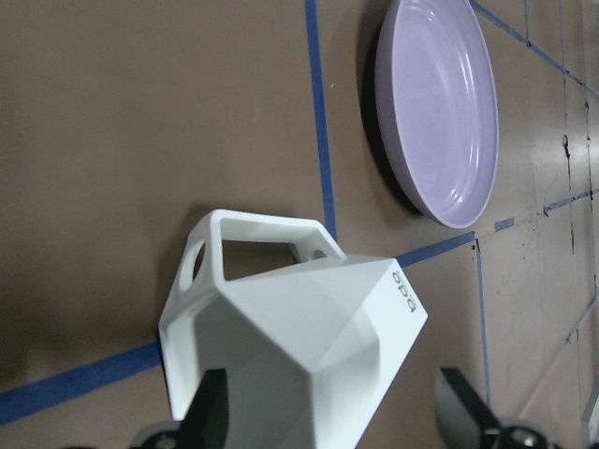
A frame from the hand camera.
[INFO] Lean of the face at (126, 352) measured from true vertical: 90°
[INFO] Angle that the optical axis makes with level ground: 42°
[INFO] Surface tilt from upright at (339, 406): 85°
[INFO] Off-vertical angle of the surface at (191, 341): 4°
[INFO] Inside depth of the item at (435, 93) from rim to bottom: 2.2cm
